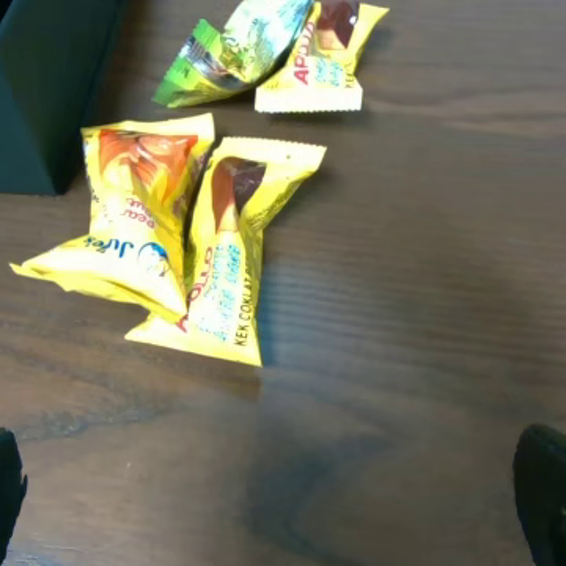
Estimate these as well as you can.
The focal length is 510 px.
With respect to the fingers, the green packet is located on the left.
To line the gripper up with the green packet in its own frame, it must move 66 mm up.
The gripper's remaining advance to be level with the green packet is 208 mm.
